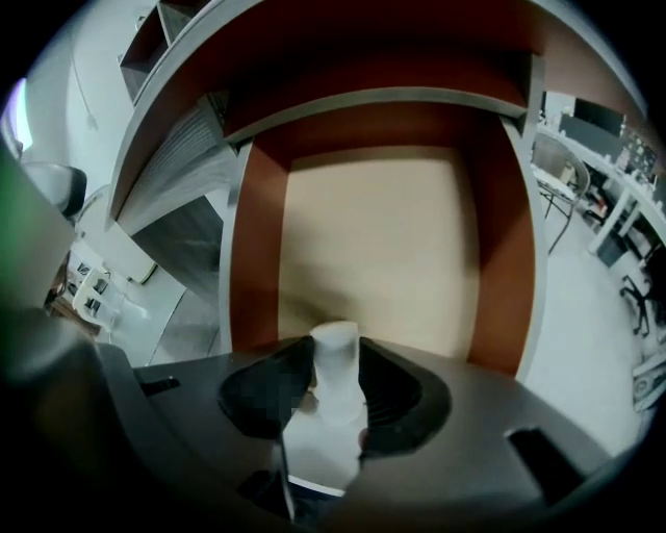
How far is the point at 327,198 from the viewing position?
0.129m

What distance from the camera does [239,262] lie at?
9.1 centimetres

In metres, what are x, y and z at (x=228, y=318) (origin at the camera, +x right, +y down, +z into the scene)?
(-0.066, 0.033, 0.082)

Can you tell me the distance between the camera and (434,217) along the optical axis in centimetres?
10.9

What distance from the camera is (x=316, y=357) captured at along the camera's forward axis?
0.341 feet

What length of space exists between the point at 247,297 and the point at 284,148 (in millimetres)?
132

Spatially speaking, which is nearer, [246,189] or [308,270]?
[246,189]

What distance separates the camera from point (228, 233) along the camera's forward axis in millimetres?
86

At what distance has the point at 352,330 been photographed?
108 mm

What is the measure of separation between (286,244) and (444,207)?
13.6cm

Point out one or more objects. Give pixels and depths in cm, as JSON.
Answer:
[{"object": "small white bottle", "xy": [336, 401], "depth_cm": 9.9}]

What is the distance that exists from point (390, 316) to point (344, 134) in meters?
0.152

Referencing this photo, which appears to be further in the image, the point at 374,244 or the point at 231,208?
the point at 374,244

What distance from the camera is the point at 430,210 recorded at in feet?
0.360

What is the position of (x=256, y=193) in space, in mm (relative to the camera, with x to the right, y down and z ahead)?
(-58, -52, 102)

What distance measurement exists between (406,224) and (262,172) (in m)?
0.118

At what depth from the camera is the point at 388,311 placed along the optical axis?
0.376ft
